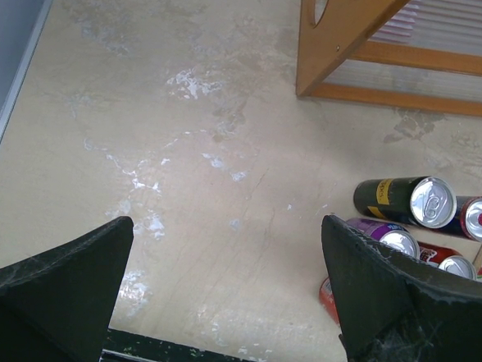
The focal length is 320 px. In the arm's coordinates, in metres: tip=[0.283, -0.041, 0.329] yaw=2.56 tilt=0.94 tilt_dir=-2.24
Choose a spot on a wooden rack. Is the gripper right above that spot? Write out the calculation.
Wooden rack: pixel (353, 15)
Going straight down, the gripper lands at: (208, 210)
Offset right in the image ≈ 0.126 m
Offset up in the image ≈ 0.183 m
Image right, in the arm's axes = (cos(yaw), sin(yaw)) = (cos(2.56), sin(2.56)) = (-0.836, 0.549)
Image up, in the arm's axes = (-sin(yaw), cos(yaw)) = (-0.549, -0.836)
Move = offset right × image right + offset up × image up = 0.126 × (-0.836, 0.549) + 0.183 × (-0.549, -0.836) = (-0.206, -0.084) m
Target = tip + move = (0.283, -0.041) + (-0.206, -0.084) = (0.077, -0.125) m
Length of the move = √((-0.206)² + (-0.084)²) = 0.222 m
Lined up (within 0.02 m)? 0.222 ≥ 0.02, so no
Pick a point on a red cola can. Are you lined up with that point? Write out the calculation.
Red cola can: pixel (475, 222)
Going straight down, the gripper lands at: (208, 210)
Offset right in the image ≈ 0.301 m
Offset up in the image ≈ -0.012 m
Image right, in the arm's axes = (cos(yaw), sin(yaw)) = (cos(2.56), sin(2.56)) = (-0.836, 0.549)
Image up, in the arm's axes = (-sin(yaw), cos(yaw)) = (-0.549, -0.836)
Move = offset right × image right + offset up × image up = 0.301 × (-0.836, 0.549) + (-0.012) × (-0.549, -0.836) = (-0.245, 0.175) m
Target = tip + move = (0.283, -0.041) + (-0.245, 0.175) = (0.038, 0.134) m
Length of the move = √((-0.245)² + 0.175²) = 0.301 m
Lined up (within 0.02 m)? 0.301 ≥ 0.02, so no
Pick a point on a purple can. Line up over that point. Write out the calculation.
Purple can: pixel (390, 234)
Going straight down, the gripper lands at: (208, 210)
Offset right in the image ≈ 0.208 m
Offset up in the image ≈ -0.027 m
Image right, in the arm's axes = (cos(yaw), sin(yaw)) = (cos(2.56), sin(2.56)) = (-0.836, 0.549)
Image up, in the arm's axes = (-sin(yaw), cos(yaw)) = (-0.549, -0.836)
Move = offset right × image right + offset up × image up = 0.208 × (-0.836, 0.549) + (-0.027) × (-0.549, -0.836) = (-0.159, 0.137) m
Target = tip + move = (0.283, -0.041) + (-0.159, 0.137) = (0.124, 0.096) m
Length of the move = √((-0.159)² + 0.137²) = 0.210 m
Lined up before moving (within 0.02 m)? 0.210 ≥ 0.02, so no
